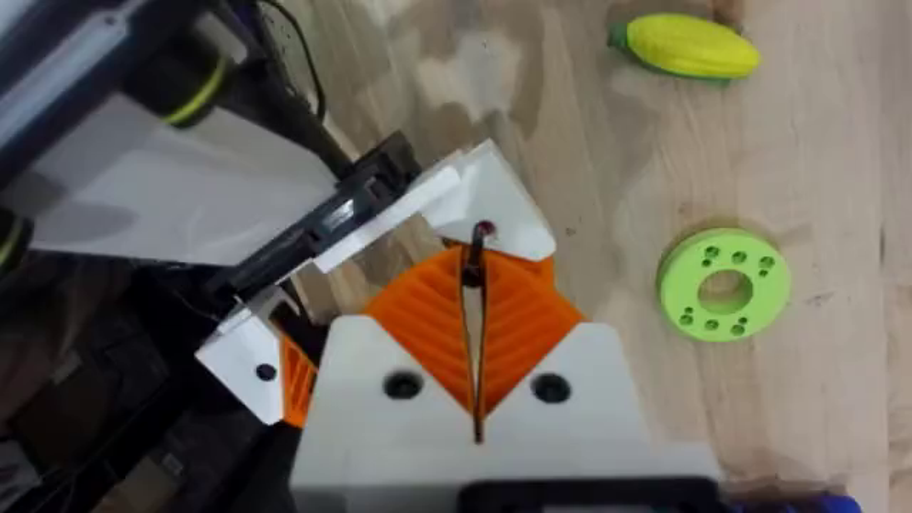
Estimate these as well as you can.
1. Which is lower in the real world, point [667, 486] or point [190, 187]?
point [190, 187]
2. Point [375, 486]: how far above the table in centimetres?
32.7cm
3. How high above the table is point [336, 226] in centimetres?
19.4cm
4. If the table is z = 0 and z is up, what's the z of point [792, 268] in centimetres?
0.0cm
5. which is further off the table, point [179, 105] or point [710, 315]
point [179, 105]
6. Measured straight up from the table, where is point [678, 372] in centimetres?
0.0cm
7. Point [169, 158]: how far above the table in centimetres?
25.7cm
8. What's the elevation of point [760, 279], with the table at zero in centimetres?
2.0cm
